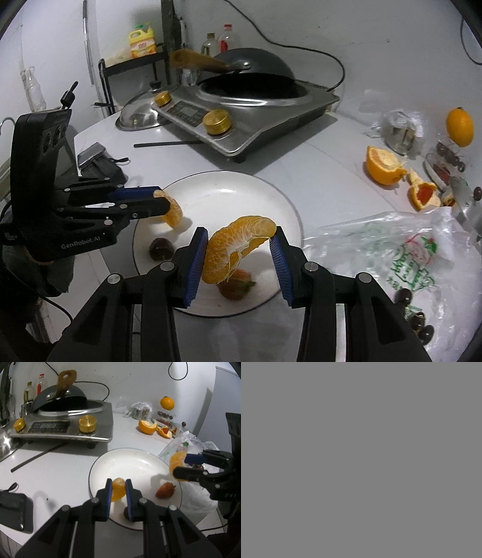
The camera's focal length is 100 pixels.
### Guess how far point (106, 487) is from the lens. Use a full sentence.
Point (106, 487) is at a depth of 0.100 m.

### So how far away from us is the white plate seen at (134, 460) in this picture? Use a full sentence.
The distance between the lens and the white plate seen at (134, 460) is 0.236 m.

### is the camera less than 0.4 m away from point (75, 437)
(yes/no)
Yes

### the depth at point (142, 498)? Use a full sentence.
Measured from the camera, point (142, 498) is 0.081 m away.

